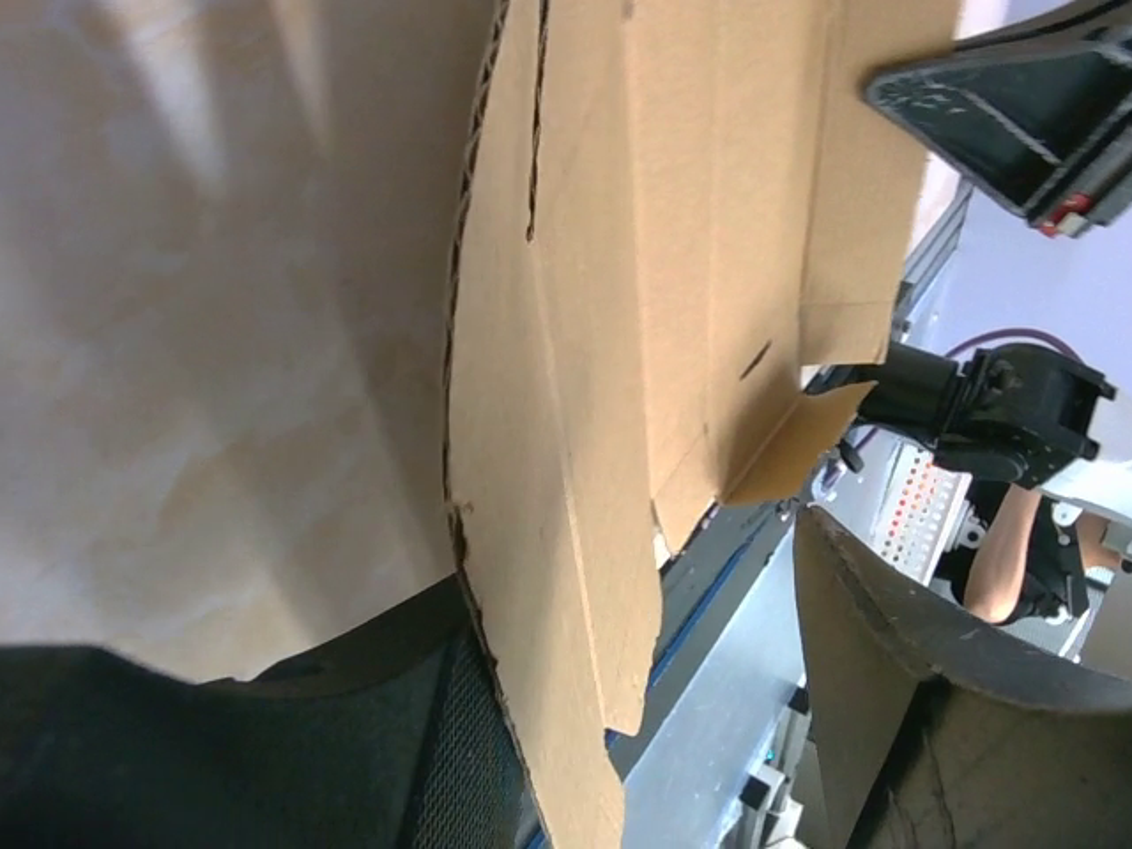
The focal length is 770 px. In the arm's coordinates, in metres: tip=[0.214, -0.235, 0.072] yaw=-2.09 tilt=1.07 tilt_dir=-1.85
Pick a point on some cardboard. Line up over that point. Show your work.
Cardboard: pixel (694, 181)
Where the gripper would land: (438, 425)
Offset right in the image ≈ 0.113 m
Offset up in the image ≈ 0.021 m
Image right, in the arm's axes = (cos(yaw), sin(yaw)) = (cos(-2.09), sin(-2.09)) = (-0.496, -0.868)
Image up, in the arm's axes = (-sin(yaw), cos(yaw)) = (0.868, -0.496)
Move = offset right * image right + offset up * image up = 0.113 * (-0.496, -0.868) + 0.021 * (0.868, -0.496) = (-0.038, -0.108) m
Goal = tip + move = (0.214, -0.235) + (-0.038, -0.108) = (0.176, -0.343) m
Length of the move = sqrt((-0.038)^2 + (-0.108)^2) = 0.114 m
Lined up before moving (within 0.02 m)? 0.114 >= 0.02, so no
